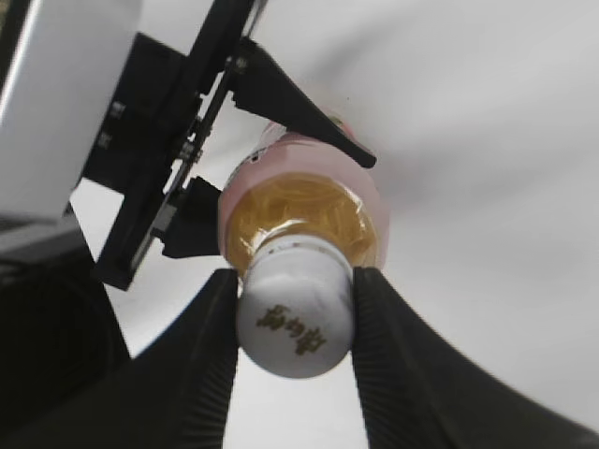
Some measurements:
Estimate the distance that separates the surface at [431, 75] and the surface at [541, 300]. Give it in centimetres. My estimate is 16.0 centimetres.
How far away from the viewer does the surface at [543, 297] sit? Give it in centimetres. The camera is 29.0 centimetres from the surface at [543, 297].
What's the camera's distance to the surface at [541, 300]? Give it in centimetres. The depth is 29.0 centimetres.
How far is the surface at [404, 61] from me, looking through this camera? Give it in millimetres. It's 305 millimetres away.
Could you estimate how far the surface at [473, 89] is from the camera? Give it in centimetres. Roughly 29.7 centimetres from the viewpoint.
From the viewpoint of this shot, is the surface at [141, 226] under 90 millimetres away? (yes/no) no
